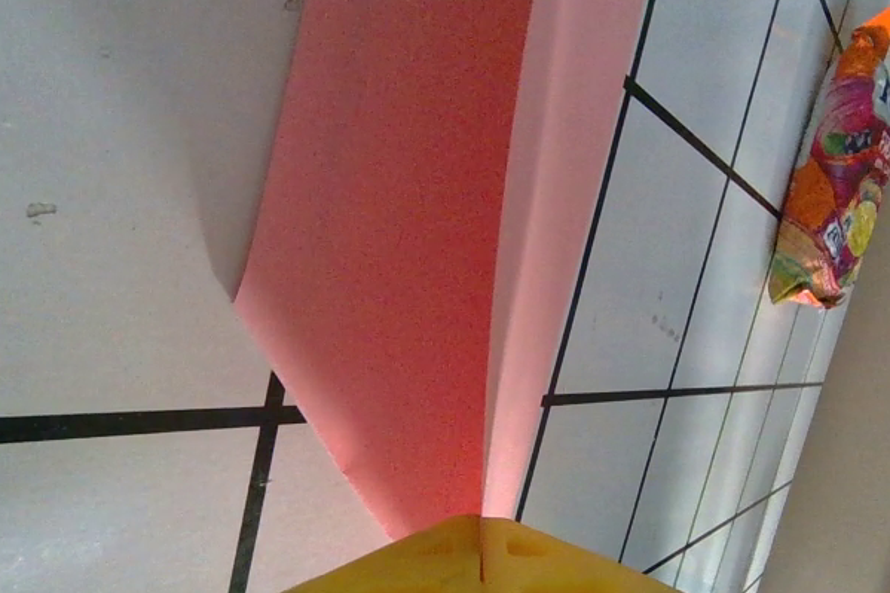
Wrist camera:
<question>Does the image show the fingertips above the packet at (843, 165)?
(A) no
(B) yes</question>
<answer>A</answer>
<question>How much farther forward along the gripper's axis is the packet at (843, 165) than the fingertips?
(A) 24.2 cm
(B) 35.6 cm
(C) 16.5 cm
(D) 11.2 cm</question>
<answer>A</answer>
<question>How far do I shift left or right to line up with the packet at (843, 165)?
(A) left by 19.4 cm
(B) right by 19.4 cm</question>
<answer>B</answer>
